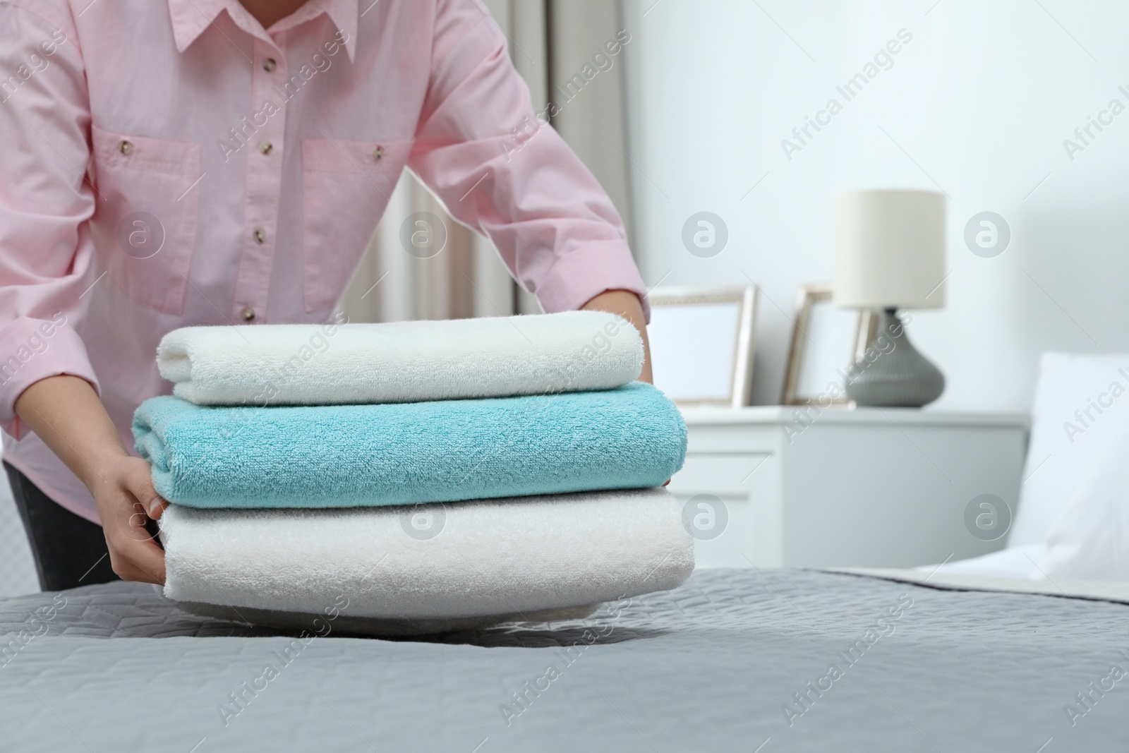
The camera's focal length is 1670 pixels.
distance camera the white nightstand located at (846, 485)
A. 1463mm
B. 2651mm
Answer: B
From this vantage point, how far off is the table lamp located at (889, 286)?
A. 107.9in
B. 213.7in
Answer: A
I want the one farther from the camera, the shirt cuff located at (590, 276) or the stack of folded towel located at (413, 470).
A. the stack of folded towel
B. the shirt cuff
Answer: B
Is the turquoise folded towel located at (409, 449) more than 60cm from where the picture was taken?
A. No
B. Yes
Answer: B
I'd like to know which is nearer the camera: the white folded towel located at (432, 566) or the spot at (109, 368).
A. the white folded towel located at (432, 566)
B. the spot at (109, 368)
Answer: A
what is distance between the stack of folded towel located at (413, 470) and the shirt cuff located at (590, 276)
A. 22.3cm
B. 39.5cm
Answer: B
